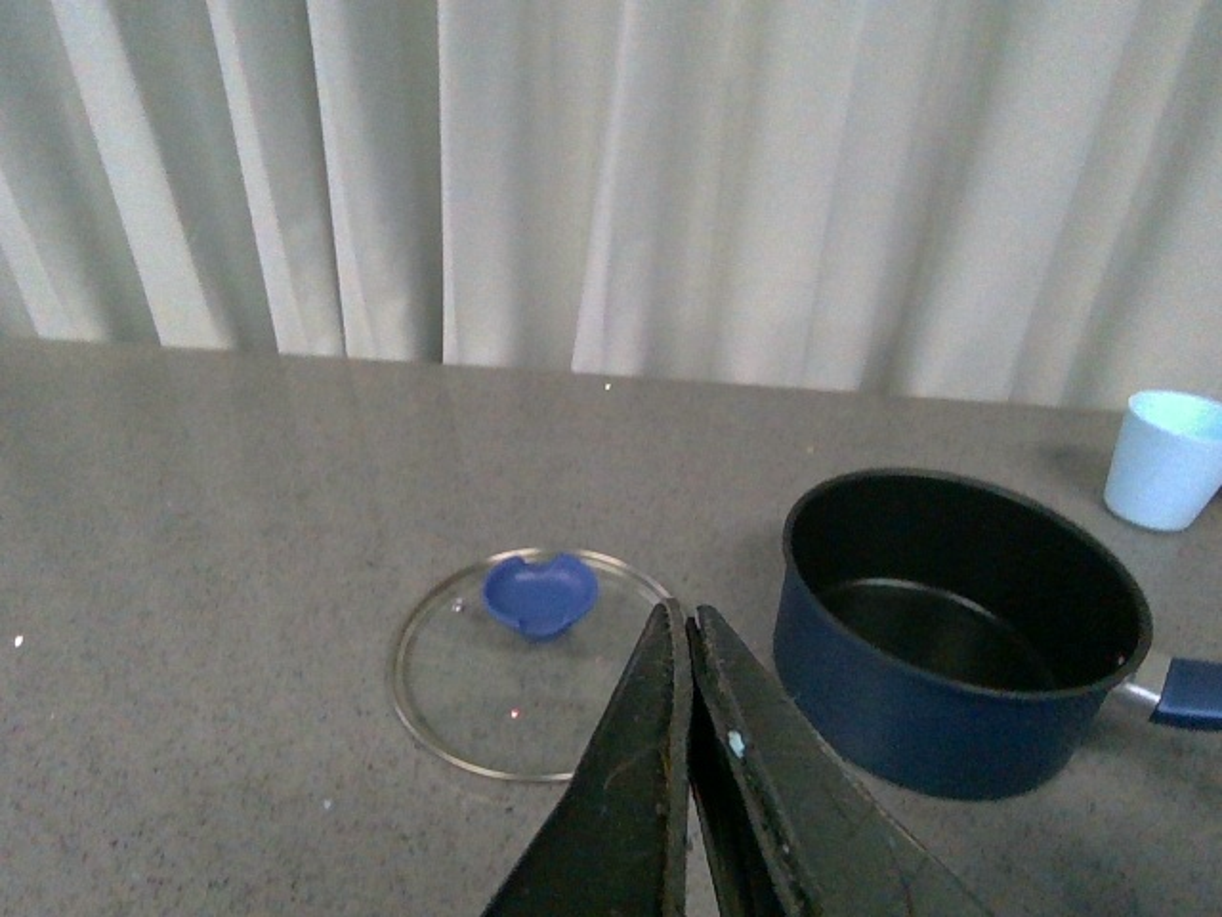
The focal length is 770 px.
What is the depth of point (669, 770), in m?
0.069
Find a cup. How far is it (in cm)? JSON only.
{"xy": [1165, 476], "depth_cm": 52.5}
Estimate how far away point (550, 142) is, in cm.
64.4
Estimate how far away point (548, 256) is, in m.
0.705
